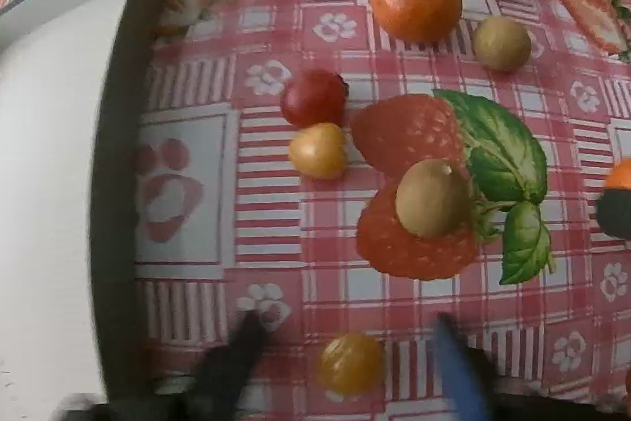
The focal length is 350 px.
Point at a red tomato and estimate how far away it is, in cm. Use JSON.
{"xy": [313, 96], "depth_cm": 12.1}
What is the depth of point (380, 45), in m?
0.144
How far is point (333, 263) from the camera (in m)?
0.130
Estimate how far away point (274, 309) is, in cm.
12.7
